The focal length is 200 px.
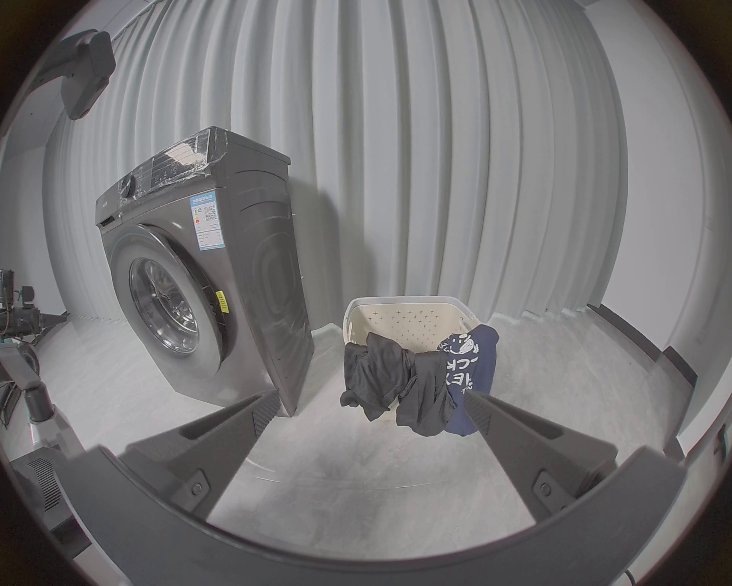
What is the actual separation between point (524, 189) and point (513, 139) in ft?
0.905

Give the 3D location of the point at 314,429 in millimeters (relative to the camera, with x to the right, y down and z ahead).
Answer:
(-175, 455, 574)

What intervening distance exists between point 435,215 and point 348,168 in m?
0.414

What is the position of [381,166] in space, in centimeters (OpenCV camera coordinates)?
(6.0, -52.7, 74.0)

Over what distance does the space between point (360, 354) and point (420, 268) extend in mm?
621

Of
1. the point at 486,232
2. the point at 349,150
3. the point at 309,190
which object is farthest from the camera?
the point at 486,232

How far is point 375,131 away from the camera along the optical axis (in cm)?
68.4

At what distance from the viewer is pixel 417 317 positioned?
2.265 feet

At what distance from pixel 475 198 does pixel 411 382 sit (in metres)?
0.800

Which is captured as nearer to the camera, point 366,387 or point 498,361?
point 366,387

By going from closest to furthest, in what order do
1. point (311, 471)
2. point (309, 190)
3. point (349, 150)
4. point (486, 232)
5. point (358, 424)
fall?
point (311, 471)
point (358, 424)
point (349, 150)
point (309, 190)
point (486, 232)

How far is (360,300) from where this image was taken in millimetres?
660

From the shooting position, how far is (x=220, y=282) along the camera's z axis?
0.363 metres

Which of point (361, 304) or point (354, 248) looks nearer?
point (361, 304)

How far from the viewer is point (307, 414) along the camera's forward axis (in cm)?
62.2

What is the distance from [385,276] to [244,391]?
0.739 m

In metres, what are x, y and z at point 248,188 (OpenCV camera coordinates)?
(-0.270, -0.239, 0.380)

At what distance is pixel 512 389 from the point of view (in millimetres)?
651

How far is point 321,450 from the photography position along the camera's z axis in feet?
1.666

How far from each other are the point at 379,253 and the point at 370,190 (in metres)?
0.290

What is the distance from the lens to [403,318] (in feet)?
2.272

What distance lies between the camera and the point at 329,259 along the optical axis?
91.6 cm

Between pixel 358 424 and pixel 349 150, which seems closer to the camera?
pixel 358 424
